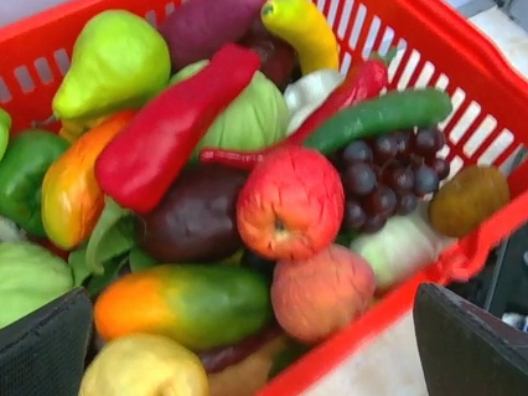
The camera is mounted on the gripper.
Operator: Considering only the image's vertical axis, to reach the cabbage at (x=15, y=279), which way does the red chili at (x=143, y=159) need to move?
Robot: down
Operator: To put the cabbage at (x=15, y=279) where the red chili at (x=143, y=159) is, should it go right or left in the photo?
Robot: right
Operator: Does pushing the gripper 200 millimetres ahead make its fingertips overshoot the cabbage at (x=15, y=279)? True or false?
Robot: true
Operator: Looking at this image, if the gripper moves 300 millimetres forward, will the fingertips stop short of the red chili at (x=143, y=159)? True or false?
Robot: false
